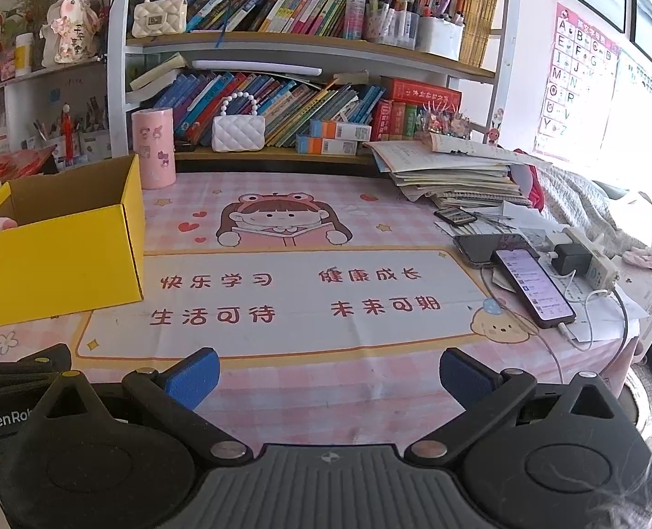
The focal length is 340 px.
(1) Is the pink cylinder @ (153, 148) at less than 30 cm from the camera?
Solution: No.
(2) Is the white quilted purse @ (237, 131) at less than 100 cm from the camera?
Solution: Yes.
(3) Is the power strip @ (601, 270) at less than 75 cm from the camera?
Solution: Yes.
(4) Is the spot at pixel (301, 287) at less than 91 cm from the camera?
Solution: Yes.
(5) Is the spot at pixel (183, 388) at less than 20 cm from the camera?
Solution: Yes.
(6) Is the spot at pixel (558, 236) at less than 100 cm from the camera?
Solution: Yes.
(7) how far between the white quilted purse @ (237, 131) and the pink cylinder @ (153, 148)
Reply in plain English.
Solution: Straight-line distance, the white quilted purse @ (237, 131) to the pink cylinder @ (153, 148): 21.5 cm.
